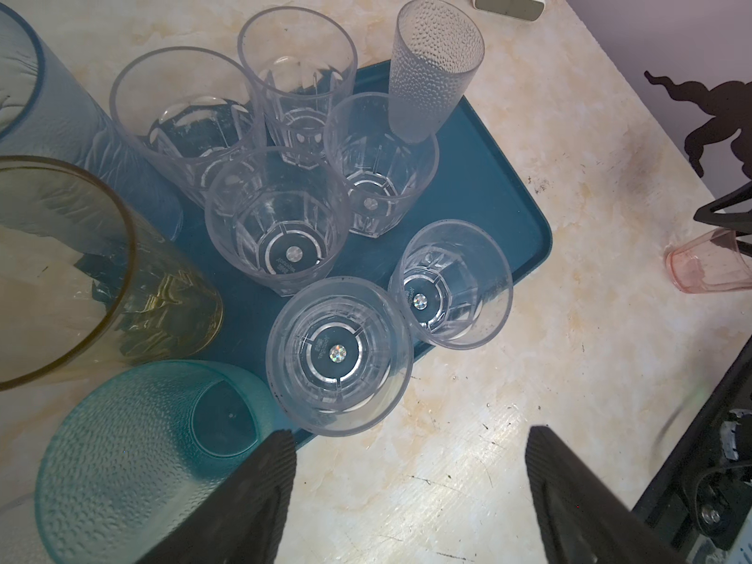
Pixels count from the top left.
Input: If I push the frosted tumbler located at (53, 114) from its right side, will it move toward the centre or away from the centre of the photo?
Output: Away from the centre
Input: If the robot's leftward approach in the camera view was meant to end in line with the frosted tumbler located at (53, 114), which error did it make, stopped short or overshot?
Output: Stopped short
